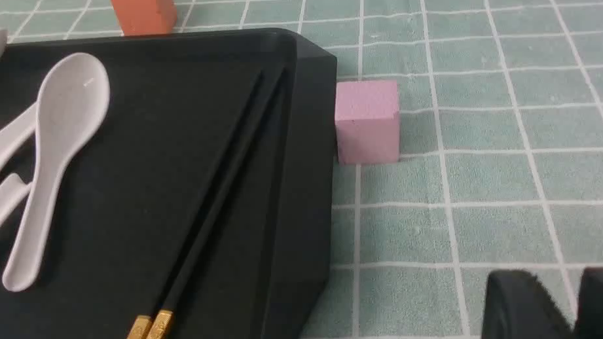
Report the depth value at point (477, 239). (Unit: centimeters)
Approx. 29.0 centimeters

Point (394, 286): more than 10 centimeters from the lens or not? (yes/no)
Yes

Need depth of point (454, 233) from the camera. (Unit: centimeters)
Approx. 29.4 centimeters

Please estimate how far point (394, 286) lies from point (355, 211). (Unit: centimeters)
Approx. 5.1 centimeters

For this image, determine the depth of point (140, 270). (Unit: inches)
Approx. 11.7 inches

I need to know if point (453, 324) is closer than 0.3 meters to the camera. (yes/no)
Yes

